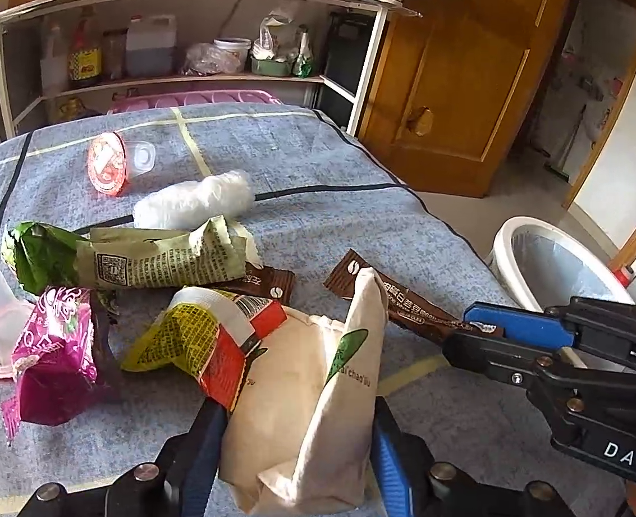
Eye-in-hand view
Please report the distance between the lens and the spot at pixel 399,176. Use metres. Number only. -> 1.386
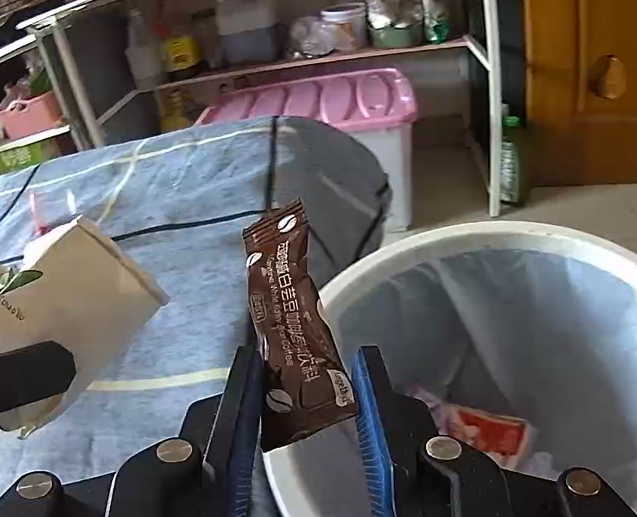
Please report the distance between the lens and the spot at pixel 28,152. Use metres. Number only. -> 1.176
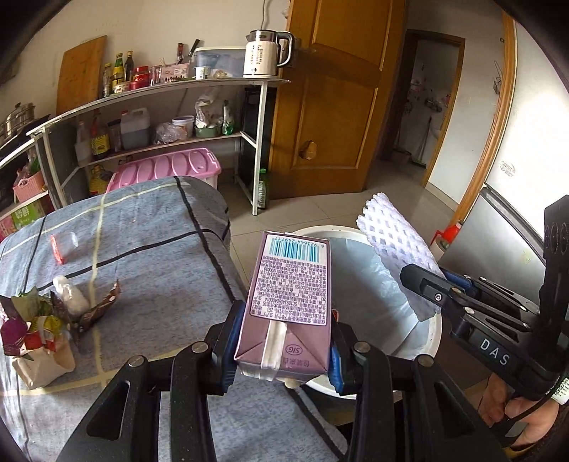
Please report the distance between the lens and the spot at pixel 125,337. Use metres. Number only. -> 0.161
